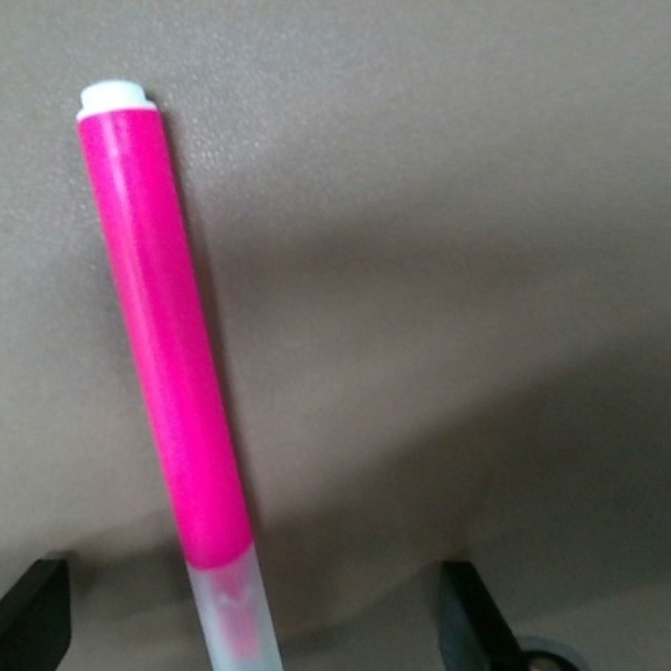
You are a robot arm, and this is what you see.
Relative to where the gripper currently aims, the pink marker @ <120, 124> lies 2.1cm to the left and 10.4cm up.
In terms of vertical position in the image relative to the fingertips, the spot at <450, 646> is further down.
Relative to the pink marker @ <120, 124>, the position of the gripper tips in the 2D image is lower.
